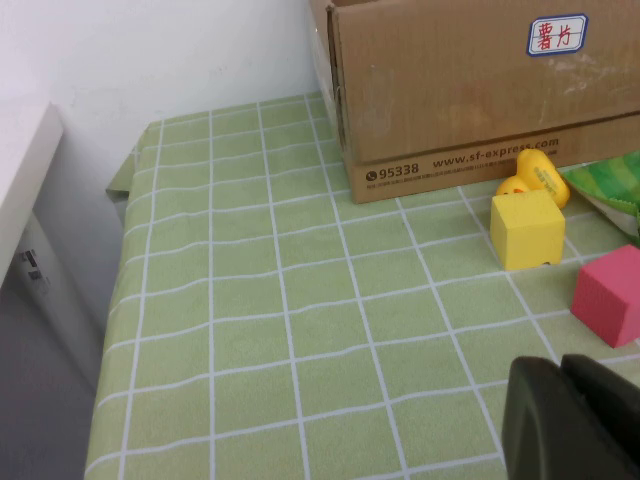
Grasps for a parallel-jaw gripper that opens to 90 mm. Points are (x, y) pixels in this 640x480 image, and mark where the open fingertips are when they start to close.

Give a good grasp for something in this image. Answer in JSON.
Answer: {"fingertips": [[477, 245], [566, 238]]}

